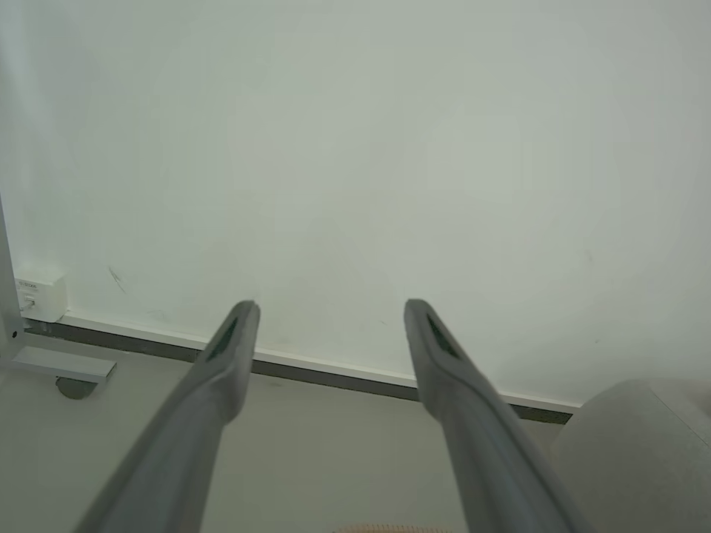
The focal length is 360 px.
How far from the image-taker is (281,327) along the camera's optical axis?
75.9 centimetres

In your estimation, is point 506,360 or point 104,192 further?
point 506,360

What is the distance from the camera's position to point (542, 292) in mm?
775

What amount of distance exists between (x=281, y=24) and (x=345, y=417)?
2.407ft

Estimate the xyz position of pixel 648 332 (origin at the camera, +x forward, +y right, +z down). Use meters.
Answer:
(0.845, 0.663, 0.151)

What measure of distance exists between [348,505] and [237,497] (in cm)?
19.0

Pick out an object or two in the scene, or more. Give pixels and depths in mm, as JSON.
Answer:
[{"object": "light-grey seat", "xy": [648, 451], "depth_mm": 515}]

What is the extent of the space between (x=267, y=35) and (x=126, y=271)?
19.72 inches

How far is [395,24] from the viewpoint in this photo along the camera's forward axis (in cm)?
55.2

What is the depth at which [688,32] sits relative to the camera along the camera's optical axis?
590mm

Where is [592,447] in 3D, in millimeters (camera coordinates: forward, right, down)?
(596, 388, 298)

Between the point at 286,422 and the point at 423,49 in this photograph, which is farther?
the point at 286,422

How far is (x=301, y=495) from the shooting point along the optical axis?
0.58 meters

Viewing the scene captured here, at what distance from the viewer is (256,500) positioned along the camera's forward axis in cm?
55.2

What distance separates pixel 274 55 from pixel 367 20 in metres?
0.15

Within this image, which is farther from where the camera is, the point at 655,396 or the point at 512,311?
the point at 512,311

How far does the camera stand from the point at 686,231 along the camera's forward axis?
0.74 m

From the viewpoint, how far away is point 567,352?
2.789 ft
